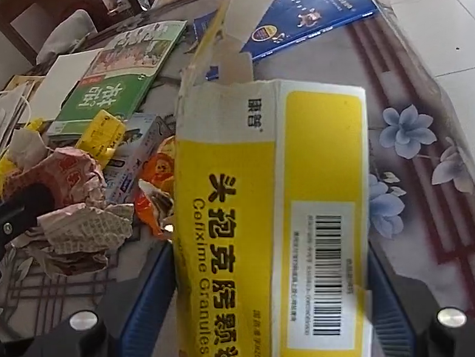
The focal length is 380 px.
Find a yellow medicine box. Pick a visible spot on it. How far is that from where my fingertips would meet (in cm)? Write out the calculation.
Where the fingertips would meet: pixel (270, 254), depth: about 12.9 cm
Yellow medicine box: pixel (271, 256), depth: about 10.5 cm
Forward = object depth - fingertip depth = 10.5 - 12.9 = -2.4 cm
Right of the fingertips: about 0.0 cm
Down from the fingertips: about -0.6 cm
Distance = sqrt(forward^2 + right^2 + down^2) = sqrt((-2.4)^2 + 0.0^2 + (-0.6)^2) = 2.5 cm
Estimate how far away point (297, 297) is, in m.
0.103
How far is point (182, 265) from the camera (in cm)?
10.6
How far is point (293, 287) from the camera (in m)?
0.103
